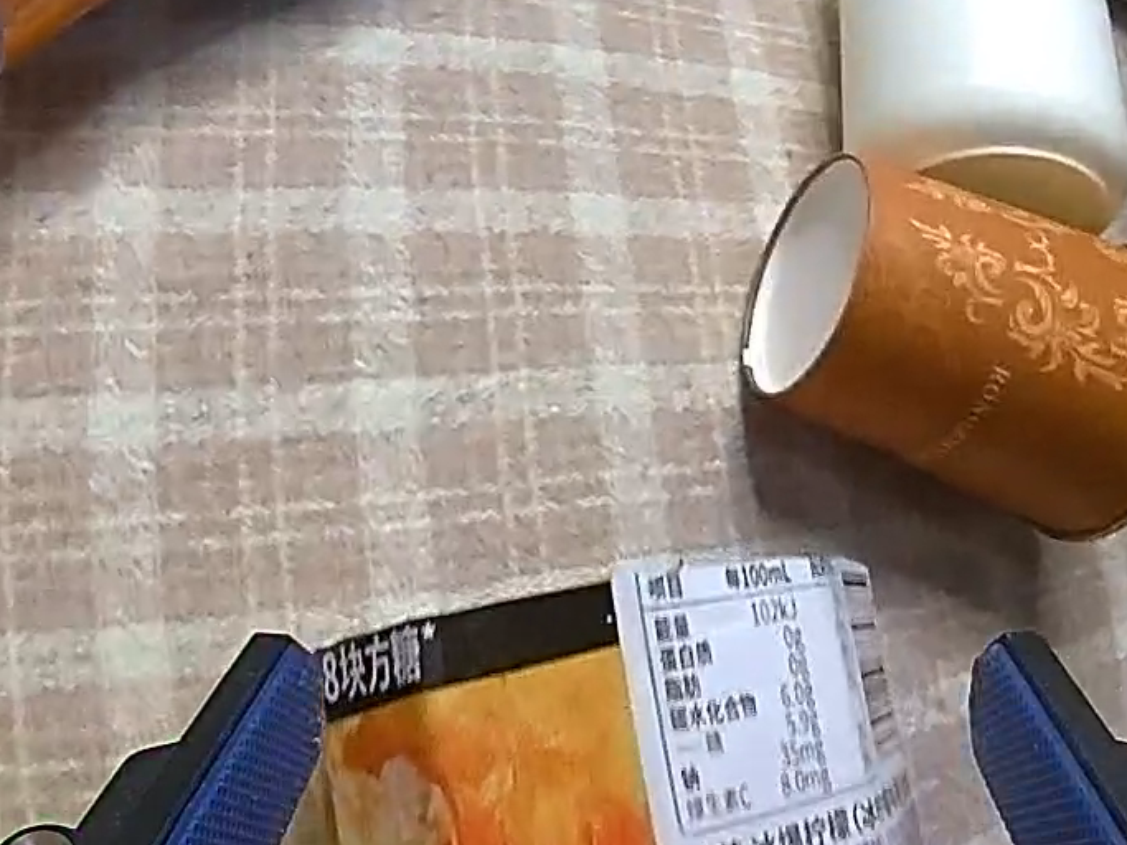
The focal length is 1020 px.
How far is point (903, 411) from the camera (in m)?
0.189
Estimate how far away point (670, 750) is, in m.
0.102
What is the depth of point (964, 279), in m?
0.181
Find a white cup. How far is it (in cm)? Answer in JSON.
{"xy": [982, 80], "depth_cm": 20.2}
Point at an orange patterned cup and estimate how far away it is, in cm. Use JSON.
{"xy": [1028, 362], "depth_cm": 18.5}
